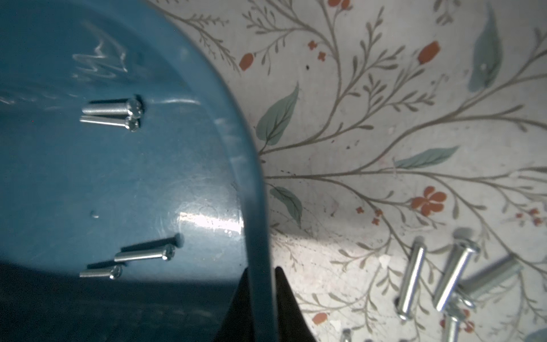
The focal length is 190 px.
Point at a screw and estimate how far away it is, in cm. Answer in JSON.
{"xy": [464, 248], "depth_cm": 9.9}
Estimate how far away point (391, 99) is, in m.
0.094
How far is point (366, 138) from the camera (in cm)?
9.9
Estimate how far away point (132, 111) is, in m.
0.098
